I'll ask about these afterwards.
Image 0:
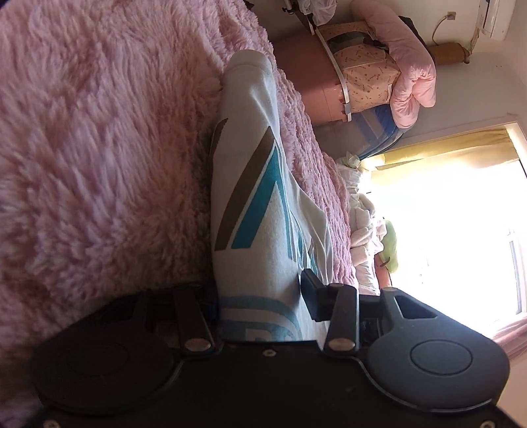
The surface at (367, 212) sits 1386 millimeters from the camera.
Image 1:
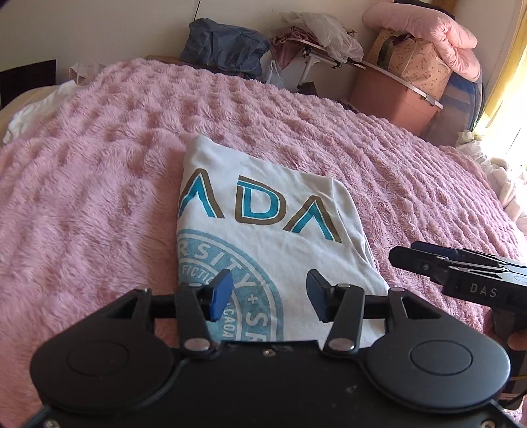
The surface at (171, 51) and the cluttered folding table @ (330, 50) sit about 1015 millimeters from each other.
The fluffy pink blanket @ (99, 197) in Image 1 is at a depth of 257 millimeters.
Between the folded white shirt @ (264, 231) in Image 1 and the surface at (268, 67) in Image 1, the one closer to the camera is the folded white shirt @ (264, 231) in Image 1.
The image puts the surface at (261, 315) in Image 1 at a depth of 215 millimeters.
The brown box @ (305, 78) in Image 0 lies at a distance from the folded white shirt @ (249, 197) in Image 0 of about 1278 millimeters.
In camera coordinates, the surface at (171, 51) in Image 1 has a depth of 1276 millimeters.
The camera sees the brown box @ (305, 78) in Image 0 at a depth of 1160 millimeters.
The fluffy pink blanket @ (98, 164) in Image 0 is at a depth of 64 millimeters.
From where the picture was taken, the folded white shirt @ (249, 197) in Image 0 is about 119 millimeters away.
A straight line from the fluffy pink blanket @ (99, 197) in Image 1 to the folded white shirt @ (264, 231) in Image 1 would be 216 millimeters long.
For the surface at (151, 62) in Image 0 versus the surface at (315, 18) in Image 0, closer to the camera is the surface at (151, 62) in Image 0.
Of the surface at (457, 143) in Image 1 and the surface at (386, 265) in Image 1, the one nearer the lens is the surface at (386, 265) in Image 1.
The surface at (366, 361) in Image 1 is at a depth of 52 millimeters.
